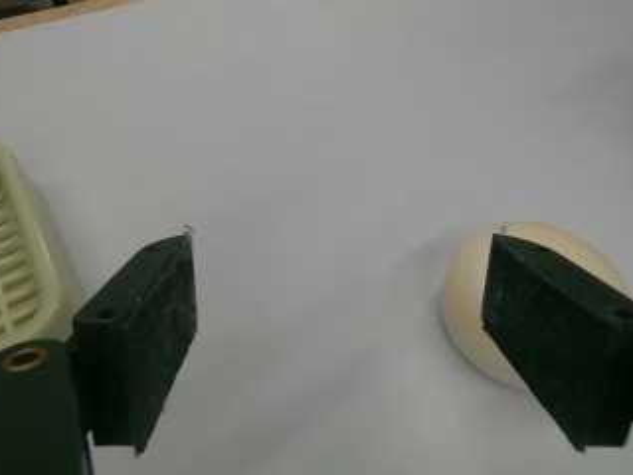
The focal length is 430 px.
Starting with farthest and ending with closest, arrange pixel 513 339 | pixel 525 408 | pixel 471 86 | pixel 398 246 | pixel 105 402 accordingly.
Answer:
1. pixel 471 86
2. pixel 398 246
3. pixel 525 408
4. pixel 513 339
5. pixel 105 402

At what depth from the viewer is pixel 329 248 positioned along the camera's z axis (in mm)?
213

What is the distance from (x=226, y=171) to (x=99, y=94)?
0.382 feet

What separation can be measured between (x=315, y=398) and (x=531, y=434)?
82mm

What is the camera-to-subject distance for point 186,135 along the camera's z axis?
258 mm

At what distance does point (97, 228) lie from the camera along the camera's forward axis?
0.210 m

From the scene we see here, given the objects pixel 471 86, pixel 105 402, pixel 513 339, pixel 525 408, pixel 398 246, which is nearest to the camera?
pixel 105 402

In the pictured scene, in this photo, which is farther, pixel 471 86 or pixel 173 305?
pixel 471 86

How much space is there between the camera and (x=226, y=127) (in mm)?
264

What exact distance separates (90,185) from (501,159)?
0.779 ft

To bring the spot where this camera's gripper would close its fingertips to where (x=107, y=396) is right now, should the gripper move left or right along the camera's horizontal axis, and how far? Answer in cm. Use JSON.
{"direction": "left", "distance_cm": 3.7}

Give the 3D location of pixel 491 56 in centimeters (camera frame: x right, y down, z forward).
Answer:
(13.4, -13.9, 33.5)

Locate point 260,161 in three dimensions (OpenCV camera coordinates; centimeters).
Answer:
(-3.3, -4.4, 24.7)

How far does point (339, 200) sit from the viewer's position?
232mm

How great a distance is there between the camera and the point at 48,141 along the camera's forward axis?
0.810ft

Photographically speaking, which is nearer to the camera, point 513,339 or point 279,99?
point 513,339

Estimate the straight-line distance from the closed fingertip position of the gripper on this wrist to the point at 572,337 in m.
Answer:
0.056

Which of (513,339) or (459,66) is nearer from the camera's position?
(513,339)

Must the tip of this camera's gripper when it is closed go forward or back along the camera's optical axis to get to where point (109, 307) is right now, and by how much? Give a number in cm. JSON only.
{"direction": "back", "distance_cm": 4.6}

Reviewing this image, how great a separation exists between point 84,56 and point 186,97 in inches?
3.78

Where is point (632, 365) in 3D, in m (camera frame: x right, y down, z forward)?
(0.050, 0.020, 0.070)

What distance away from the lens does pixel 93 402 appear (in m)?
0.067

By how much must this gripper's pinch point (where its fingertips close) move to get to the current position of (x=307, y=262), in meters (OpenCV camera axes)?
(-0.008, 0.004, 0.092)

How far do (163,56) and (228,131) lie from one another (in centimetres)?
10.2

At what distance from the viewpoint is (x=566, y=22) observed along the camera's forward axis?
0.378 meters

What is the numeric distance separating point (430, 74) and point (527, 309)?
0.266 meters

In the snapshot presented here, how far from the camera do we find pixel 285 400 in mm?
165
